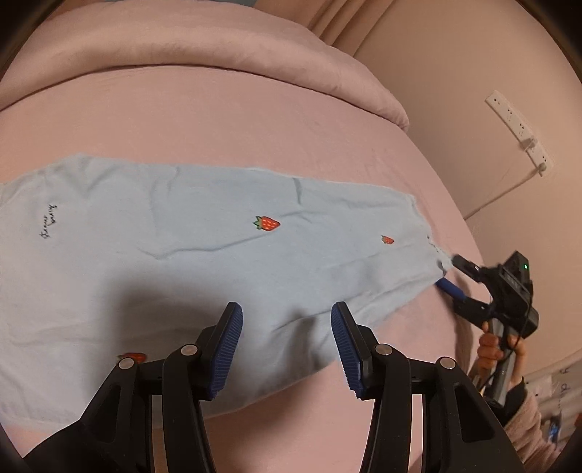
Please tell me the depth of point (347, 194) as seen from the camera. About 23.9 cm
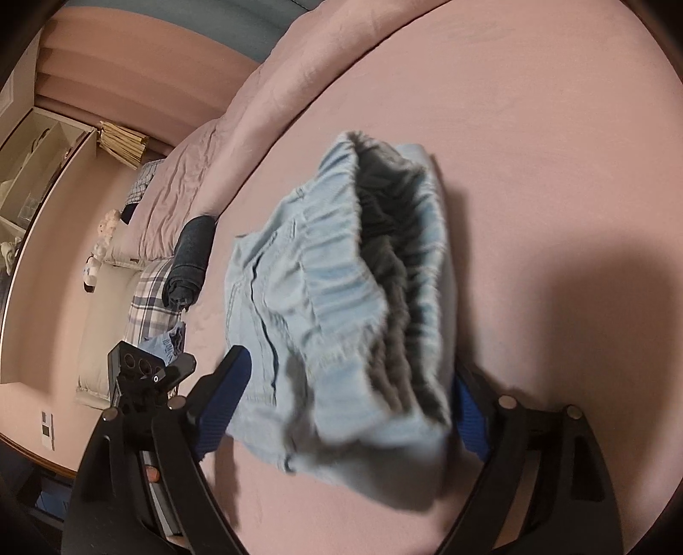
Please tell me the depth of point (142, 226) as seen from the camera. About 83.7 cm
